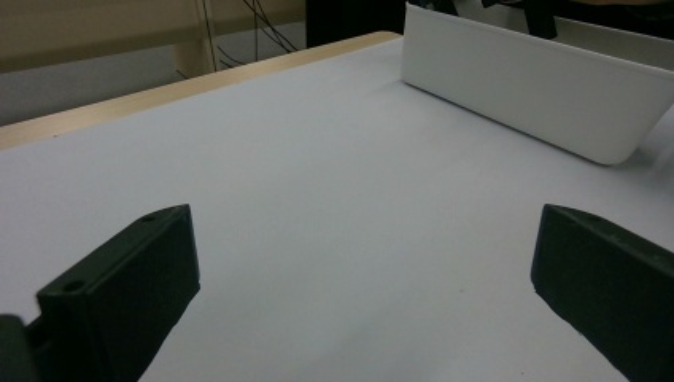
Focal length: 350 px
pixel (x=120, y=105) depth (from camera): 42.0 centimeters
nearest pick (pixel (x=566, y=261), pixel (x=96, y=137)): Pixel (x=566, y=261)
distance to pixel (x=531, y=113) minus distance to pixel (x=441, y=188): 5.5 centimeters
